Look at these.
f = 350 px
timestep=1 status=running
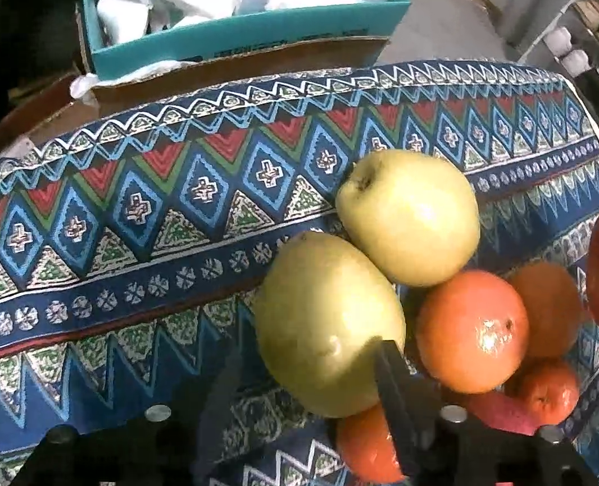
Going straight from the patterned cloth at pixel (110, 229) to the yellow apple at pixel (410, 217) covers 14 centimeters.
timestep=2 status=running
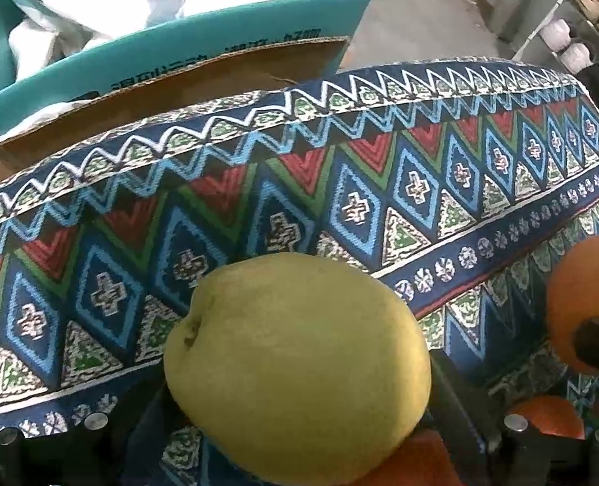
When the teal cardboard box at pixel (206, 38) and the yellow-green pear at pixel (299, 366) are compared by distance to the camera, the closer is the yellow-green pear.
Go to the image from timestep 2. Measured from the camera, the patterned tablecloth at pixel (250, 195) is 13 centimeters away.
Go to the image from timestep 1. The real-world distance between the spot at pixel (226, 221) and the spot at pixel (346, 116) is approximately 10 centimeters.
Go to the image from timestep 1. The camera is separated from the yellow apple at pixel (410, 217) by 15 centimeters.
